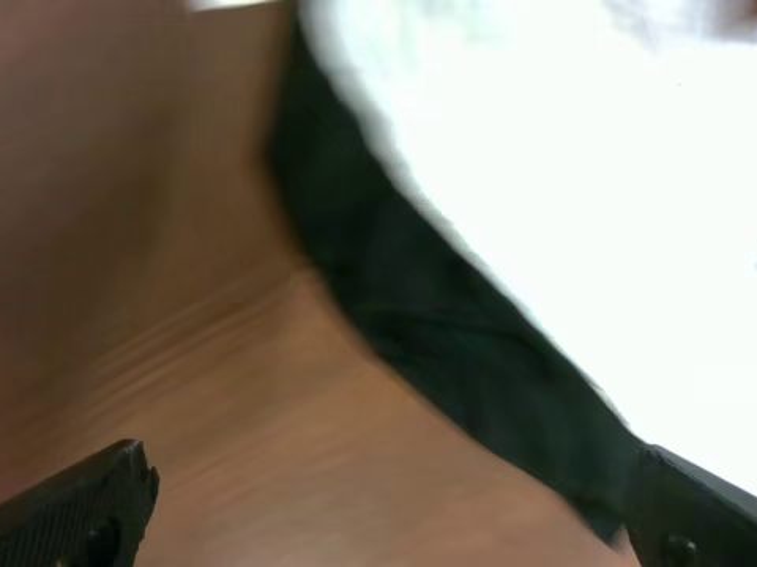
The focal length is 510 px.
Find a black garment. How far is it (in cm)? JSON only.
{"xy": [439, 317], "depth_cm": 28.7}
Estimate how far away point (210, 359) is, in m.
0.336
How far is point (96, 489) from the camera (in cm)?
7.8
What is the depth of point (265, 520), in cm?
32.4
